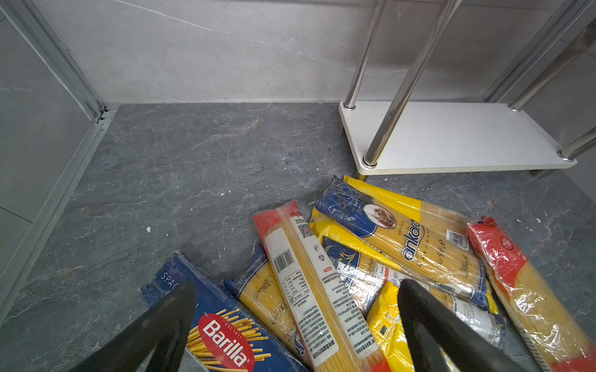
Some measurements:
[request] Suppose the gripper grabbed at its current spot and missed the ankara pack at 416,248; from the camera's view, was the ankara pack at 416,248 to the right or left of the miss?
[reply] Right
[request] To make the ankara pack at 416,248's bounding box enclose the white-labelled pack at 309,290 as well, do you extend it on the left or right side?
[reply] Left
